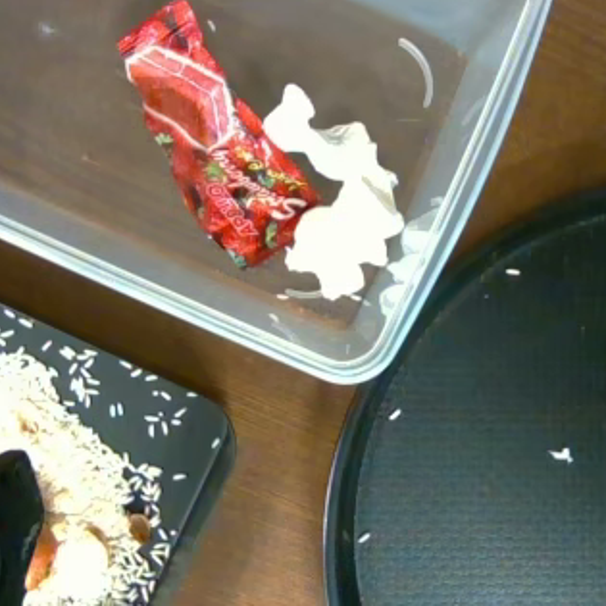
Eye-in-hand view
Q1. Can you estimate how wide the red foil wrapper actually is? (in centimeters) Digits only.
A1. 5

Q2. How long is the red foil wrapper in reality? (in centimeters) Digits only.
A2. 13

